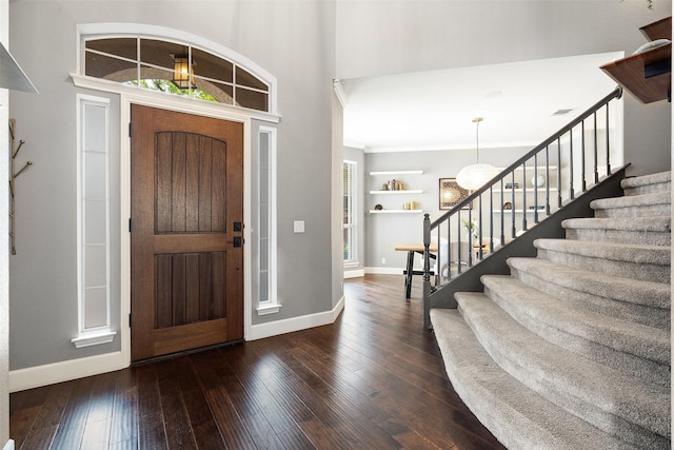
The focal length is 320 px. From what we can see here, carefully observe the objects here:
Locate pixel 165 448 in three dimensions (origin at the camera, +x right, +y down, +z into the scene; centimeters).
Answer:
(-86, 112, 161)

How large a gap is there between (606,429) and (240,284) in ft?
8.86

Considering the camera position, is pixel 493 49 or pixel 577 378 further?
pixel 493 49

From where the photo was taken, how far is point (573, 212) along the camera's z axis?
10.3ft

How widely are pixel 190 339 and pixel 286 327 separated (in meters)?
0.93

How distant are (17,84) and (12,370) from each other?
2.07 meters

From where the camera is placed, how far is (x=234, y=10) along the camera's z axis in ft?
9.89

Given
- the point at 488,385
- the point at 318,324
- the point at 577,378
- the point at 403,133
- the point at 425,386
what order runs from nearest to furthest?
the point at 577,378 < the point at 488,385 < the point at 425,386 < the point at 318,324 < the point at 403,133

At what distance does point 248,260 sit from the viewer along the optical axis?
310 centimetres

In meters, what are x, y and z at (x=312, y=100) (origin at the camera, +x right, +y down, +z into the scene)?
(-0.28, -1.39, 3.56)

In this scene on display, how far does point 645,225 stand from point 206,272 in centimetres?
329

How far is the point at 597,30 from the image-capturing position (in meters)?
3.41

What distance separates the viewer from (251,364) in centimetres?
259

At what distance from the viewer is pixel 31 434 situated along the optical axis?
1.71 metres

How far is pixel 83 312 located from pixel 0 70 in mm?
1948

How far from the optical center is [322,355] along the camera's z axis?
2760 mm

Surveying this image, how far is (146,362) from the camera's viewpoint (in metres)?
2.60

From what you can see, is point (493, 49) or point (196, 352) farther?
point (493, 49)

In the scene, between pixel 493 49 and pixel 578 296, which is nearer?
pixel 578 296

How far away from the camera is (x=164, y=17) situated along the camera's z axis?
105 inches

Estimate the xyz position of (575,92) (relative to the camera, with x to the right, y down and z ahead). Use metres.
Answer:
(3.25, -1.81, 4.35)

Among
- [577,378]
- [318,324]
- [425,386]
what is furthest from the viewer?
[318,324]

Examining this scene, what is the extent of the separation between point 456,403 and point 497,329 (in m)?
0.54
